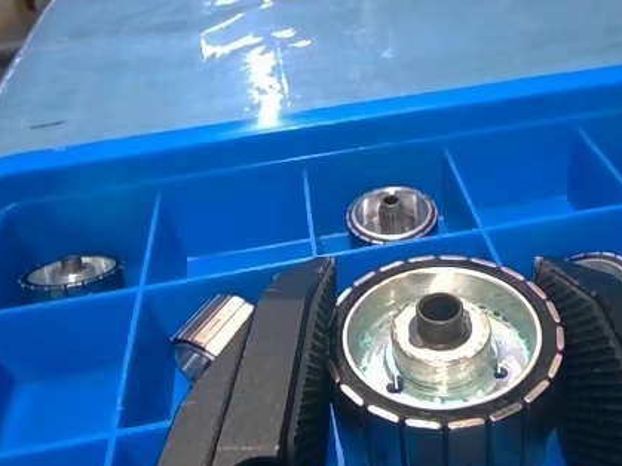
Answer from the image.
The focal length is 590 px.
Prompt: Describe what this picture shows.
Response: A black gripper holds a round metal part with a dark, segmented rim above a blue divided tray that has similar parts in some of its compartments.

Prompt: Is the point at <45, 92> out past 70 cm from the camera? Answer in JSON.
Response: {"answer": false}

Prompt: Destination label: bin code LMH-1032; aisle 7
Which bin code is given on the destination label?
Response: LMH-1032

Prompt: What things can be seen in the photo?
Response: Black gripper fingers, several round metal parts, a blue compartment tray and a shiny grey-blue surface.

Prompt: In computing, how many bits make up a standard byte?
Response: Eight bits

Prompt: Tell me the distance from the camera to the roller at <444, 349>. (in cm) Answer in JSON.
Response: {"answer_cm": 7.6}

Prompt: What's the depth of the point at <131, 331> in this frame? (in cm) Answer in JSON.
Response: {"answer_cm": 17.7}

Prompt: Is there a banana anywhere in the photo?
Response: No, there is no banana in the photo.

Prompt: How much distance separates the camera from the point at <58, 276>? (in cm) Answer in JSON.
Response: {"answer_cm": 21.4}

